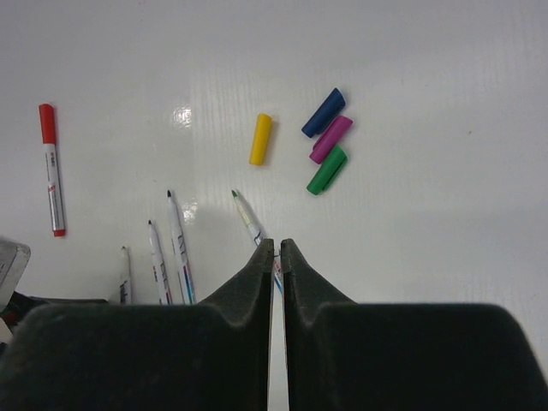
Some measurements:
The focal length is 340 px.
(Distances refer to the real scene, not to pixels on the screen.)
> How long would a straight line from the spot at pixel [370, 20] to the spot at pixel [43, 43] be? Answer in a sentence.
They're about 0.345 metres apart.
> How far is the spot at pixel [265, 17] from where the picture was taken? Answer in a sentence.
That's 0.281 metres.
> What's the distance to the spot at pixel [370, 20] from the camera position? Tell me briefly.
About 0.254 metres.
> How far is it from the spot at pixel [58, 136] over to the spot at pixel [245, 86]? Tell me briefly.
Roughly 0.222 metres.
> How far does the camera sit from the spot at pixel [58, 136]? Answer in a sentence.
It's about 0.359 metres away.
